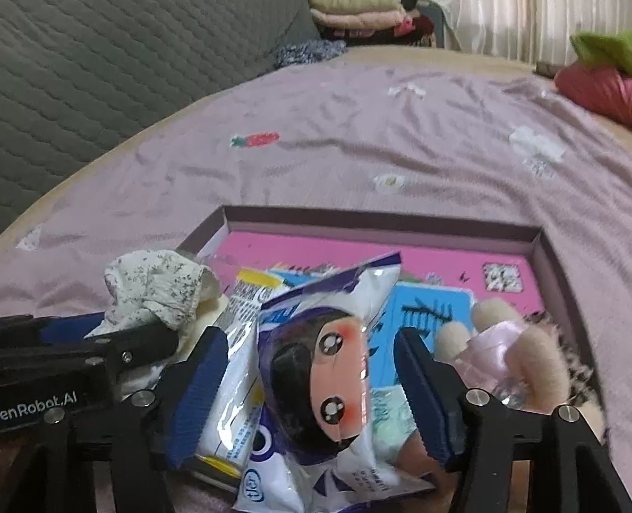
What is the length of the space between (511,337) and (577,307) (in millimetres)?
94

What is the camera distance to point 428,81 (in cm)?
66.5

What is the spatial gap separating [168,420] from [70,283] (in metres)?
0.29

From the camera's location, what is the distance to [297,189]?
1.208ft

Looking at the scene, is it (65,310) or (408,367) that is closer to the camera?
(408,367)

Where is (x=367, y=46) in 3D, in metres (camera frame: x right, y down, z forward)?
(0.270, -1.092, 1.441)

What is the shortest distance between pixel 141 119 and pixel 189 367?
768mm

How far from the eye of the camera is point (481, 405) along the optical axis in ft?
0.23

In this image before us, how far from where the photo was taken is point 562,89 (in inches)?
26.00

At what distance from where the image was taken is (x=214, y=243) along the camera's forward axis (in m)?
0.30

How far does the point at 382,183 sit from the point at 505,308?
24.0cm

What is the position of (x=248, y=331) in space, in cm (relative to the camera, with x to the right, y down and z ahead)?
(-3.4, 3.8, 16.0)

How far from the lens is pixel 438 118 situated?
0.48m

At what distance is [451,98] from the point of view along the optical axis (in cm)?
56.3

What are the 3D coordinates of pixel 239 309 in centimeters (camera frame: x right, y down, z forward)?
(-4.1, 2.8, 17.1)

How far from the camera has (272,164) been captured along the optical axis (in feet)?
1.37

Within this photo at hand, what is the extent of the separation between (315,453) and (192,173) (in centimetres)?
41.4

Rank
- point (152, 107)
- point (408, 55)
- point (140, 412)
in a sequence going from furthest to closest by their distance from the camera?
point (408, 55)
point (152, 107)
point (140, 412)

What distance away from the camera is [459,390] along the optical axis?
0.08 m

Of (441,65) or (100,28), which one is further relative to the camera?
(441,65)

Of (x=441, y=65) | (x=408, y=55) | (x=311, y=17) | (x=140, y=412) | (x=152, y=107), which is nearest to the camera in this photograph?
(x=140, y=412)

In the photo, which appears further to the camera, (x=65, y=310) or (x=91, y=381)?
(x=65, y=310)

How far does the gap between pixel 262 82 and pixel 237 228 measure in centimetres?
60.3
